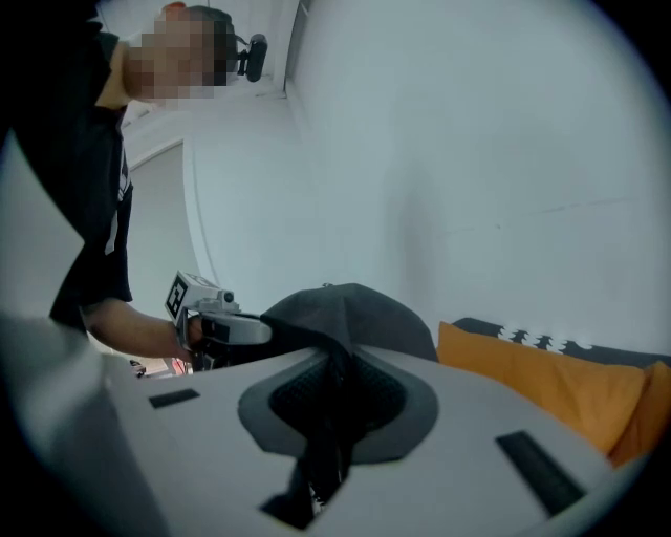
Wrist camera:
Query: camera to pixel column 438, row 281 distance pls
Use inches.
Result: about 20.2 in
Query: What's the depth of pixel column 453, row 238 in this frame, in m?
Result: about 0.421 m
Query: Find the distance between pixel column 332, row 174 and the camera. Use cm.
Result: about 93.7 cm
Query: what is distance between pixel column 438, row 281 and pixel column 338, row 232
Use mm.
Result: about 740 mm
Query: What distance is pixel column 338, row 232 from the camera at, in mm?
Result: about 1087 mm
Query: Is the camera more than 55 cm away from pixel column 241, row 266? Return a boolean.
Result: true
